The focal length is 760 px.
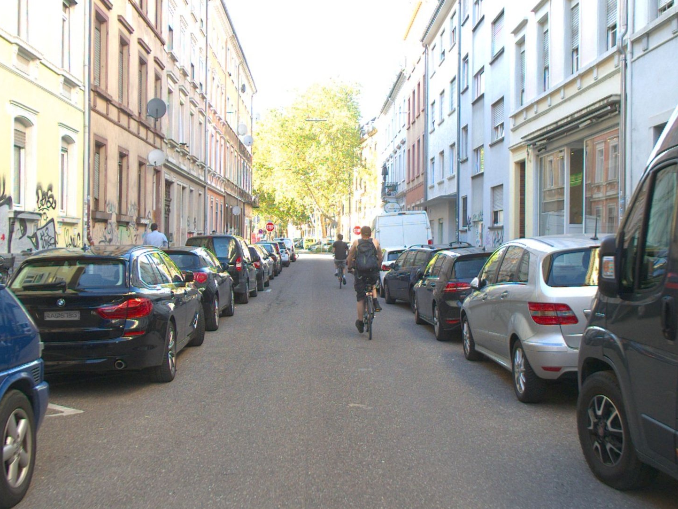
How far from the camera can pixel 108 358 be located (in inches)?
295

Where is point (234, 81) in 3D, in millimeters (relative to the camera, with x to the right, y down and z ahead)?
(-7504, -11890, 54267)

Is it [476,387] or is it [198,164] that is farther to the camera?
[198,164]

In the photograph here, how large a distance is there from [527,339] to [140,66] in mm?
20768

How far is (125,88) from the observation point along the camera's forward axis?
23.8 metres

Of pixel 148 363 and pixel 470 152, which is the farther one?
pixel 470 152

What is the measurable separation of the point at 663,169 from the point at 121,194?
21.2m

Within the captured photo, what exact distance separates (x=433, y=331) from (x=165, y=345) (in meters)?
6.86

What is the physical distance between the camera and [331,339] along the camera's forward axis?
12.0 metres

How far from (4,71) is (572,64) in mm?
12606

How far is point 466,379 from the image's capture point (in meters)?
8.86

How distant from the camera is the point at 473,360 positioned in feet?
34.0

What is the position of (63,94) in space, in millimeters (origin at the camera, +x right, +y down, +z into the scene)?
(-6451, -3577, 17606)

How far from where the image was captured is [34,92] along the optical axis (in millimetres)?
15711

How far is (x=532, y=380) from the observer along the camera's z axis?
7.53 m

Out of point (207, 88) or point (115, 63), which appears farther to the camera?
point (207, 88)

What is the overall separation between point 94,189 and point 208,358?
37.4 ft

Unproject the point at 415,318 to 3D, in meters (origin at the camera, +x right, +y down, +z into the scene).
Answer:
(1.62, 1.29, 16.11)

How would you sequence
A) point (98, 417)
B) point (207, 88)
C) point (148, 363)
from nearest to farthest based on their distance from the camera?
point (98, 417)
point (148, 363)
point (207, 88)

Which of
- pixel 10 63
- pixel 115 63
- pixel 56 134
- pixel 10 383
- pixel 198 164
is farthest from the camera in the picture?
pixel 198 164

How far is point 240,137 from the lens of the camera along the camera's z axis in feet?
194

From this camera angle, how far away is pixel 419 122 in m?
43.3

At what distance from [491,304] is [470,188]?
2073 cm
